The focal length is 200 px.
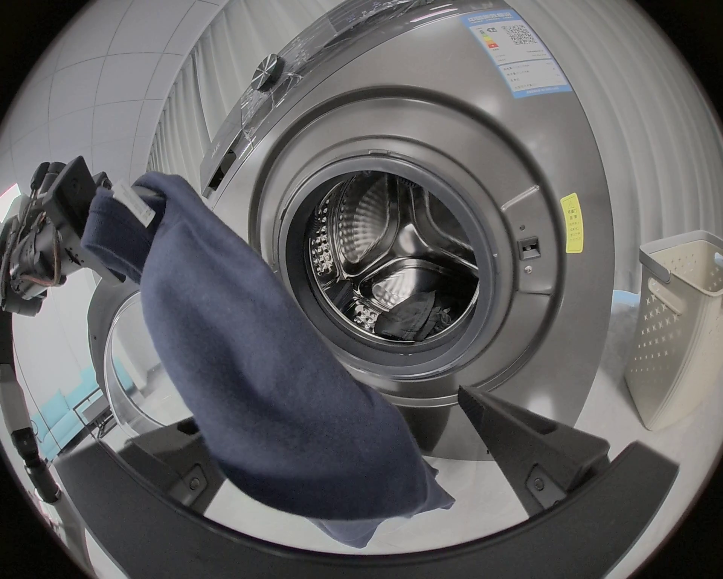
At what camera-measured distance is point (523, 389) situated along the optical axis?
19.9 centimetres

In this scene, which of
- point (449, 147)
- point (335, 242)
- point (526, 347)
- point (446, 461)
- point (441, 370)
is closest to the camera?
point (449, 147)

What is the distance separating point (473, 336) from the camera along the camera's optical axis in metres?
0.21

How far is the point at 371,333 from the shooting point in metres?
0.40

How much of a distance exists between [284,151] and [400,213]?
313mm

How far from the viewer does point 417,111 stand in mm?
145

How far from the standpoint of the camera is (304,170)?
22.9 centimetres

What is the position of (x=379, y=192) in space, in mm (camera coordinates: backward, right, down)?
(-474, 43, -252)

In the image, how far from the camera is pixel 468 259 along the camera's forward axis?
44.4 centimetres

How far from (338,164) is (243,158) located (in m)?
0.18

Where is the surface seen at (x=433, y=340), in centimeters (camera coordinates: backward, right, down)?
(-31.1, 11.8, 8.6)

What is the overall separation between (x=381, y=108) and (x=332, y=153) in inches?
3.03

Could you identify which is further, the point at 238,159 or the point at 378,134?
the point at 238,159

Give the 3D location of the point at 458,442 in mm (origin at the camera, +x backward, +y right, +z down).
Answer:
(-299, 189, 302)

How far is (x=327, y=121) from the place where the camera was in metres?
0.18

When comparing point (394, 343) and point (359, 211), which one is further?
point (359, 211)

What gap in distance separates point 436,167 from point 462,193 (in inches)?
1.44

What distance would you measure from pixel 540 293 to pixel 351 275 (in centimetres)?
51.4

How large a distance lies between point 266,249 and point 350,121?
0.25 m

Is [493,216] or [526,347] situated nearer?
[493,216]

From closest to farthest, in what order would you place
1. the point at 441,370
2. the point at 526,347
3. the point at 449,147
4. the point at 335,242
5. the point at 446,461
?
1. the point at 449,147
2. the point at 526,347
3. the point at 441,370
4. the point at 446,461
5. the point at 335,242

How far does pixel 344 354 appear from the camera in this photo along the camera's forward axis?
0.34m

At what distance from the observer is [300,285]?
338mm
